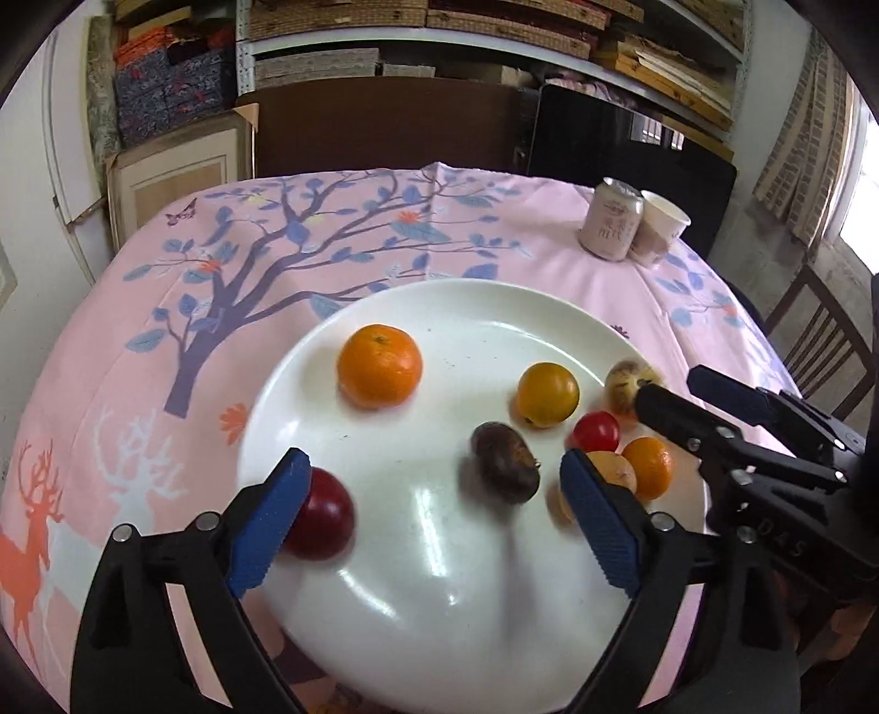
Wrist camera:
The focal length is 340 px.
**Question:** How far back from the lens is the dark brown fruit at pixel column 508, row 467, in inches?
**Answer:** About 6 inches.

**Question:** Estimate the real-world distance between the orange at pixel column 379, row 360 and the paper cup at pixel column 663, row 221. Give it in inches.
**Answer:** It comes to 14 inches.

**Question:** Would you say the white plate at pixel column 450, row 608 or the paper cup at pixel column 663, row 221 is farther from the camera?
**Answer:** The paper cup is farther.

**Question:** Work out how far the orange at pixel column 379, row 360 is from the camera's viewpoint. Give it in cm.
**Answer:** Around 17 centimeters.

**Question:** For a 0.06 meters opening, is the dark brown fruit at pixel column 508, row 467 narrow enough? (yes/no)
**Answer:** Yes.

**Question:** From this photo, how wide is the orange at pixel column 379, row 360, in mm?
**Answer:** Something like 45 millimeters.

